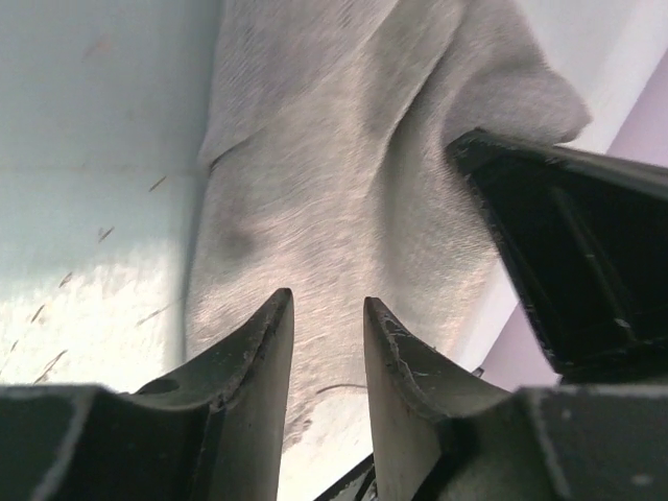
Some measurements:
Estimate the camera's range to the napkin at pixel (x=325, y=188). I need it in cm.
17.1
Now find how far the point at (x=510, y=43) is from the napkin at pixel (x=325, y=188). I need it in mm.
80
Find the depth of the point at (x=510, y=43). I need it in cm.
14.8
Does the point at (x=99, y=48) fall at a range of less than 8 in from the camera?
Yes
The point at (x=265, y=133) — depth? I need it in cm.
13.6
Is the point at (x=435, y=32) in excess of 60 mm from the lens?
Yes
